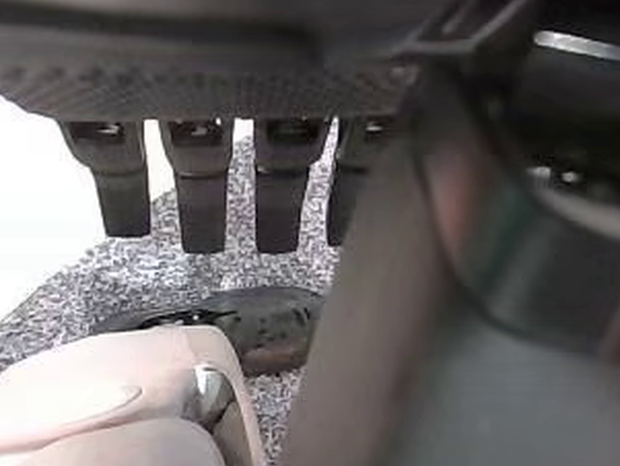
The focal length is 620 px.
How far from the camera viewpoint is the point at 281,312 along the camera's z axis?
0.466 meters

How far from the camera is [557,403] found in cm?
6.5

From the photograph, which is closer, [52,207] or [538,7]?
[538,7]

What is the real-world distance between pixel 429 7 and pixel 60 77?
42 millimetres

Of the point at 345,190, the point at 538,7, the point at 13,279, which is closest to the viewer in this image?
the point at 538,7

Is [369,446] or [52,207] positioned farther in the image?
[52,207]

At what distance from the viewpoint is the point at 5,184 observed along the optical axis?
1.507ft

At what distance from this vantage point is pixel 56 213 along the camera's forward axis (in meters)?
0.465

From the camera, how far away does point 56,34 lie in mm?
59

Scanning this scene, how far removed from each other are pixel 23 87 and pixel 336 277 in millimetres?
47

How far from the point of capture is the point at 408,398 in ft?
0.231

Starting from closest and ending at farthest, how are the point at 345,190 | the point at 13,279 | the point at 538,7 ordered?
1. the point at 538,7
2. the point at 345,190
3. the point at 13,279

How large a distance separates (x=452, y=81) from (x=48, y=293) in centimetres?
45.4

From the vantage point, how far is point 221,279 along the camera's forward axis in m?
0.490

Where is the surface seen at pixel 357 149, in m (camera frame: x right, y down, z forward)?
(0.009, -0.017, 0.134)

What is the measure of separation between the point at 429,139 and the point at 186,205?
0.372ft

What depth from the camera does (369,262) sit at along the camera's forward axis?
0.076 m

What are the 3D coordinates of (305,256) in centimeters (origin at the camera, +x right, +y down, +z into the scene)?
(-0.4, 2.0, 50.4)

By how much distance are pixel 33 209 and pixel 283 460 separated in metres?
0.420

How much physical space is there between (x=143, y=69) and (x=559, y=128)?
42 mm

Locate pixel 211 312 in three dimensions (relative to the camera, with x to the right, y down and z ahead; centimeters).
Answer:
(-7.5, 6.0, 46.0)

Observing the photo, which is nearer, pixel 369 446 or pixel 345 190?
pixel 369 446

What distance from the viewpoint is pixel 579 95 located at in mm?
58
